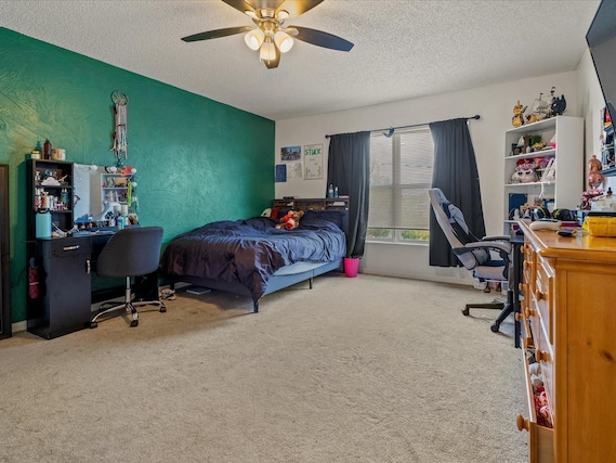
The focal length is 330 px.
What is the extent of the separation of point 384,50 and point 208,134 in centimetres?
256

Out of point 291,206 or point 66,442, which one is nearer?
point 66,442

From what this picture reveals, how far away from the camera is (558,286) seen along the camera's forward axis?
0.90m

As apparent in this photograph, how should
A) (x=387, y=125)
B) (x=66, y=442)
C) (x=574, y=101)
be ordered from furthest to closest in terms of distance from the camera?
(x=387, y=125), (x=574, y=101), (x=66, y=442)

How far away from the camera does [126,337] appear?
2.68 meters

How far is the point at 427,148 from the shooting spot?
448 cm

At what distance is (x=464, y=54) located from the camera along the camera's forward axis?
121 inches

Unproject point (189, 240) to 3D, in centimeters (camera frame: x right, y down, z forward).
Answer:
(-129, 9, 373)

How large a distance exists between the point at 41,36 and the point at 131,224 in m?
1.77

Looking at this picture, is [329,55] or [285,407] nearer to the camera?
[285,407]

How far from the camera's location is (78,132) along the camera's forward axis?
3274 mm

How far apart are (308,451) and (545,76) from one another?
4287 mm

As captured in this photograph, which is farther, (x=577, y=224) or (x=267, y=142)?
(x=267, y=142)

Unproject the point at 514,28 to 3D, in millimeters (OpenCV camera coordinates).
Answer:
(1663, -1625, 2600)

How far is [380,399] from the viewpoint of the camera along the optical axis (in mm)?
1761

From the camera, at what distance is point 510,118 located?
3.79 m

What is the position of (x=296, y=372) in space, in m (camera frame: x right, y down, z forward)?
(-0.07, 0.87, 2.07)

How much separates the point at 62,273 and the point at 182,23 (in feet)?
7.24

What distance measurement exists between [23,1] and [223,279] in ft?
8.36

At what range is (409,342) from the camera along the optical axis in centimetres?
248

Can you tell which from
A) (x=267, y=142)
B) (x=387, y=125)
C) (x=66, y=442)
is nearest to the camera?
(x=66, y=442)

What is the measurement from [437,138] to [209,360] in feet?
12.1

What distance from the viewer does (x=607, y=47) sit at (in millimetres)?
1535
